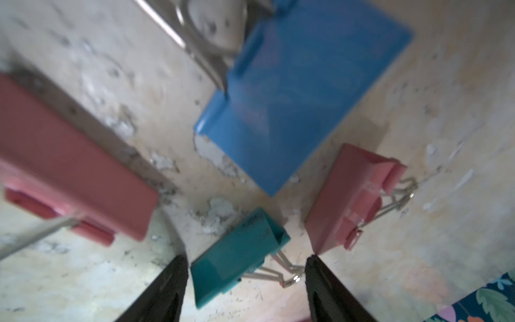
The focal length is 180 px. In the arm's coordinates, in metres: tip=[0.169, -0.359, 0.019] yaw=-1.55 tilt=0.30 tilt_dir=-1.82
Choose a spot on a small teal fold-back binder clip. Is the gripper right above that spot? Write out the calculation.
Small teal fold-back binder clip: at (236, 251)
Where the gripper would land: (245, 248)
Offset right in the picture ≈ -0.008 m
Offset up in the picture ≈ 0.014 m
Picture right, in the arm's axes = (cos(yaw), sin(yaw)) = (cos(-1.55), sin(-1.55)) = (0.021, -1.000)
Picture up, in the arm's axes = (-sin(yaw), cos(yaw)) = (1.000, 0.021)
Move = offset right * picture right + offset up * picture up = -0.008 * (0.021, -1.000) + 0.014 * (1.000, 0.021) = (0.014, 0.008) m
New position = tip + move = (0.169, -0.359) + (0.014, 0.008) = (0.183, -0.351) m
Length of the move = sqrt(0.014^2 + 0.008^2) = 0.016 m
Lined up (within 0.02 m)? 0.016 < 0.02, so yes
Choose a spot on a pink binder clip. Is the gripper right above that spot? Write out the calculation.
Pink binder clip: at (350, 195)
Where the gripper would land: (245, 248)
Offset right in the picture ≈ 0.044 m
Offset up in the picture ≈ 0.039 m
Picture right, in the arm's axes = (cos(yaw), sin(yaw)) = (cos(-1.55), sin(-1.55)) = (0.021, -1.000)
Picture up, in the arm's axes = (-sin(yaw), cos(yaw)) = (1.000, 0.021)
Move = offset right * picture right + offset up * picture up = 0.044 * (0.021, -1.000) + 0.039 * (1.000, 0.021) = (0.040, -0.043) m
New position = tip + move = (0.169, -0.359) + (0.040, -0.043) = (0.209, -0.402) m
Length of the move = sqrt(0.040^2 + (-0.043)^2) = 0.059 m
Lined up (within 0.02 m)? 0.059 >= 0.02, so no
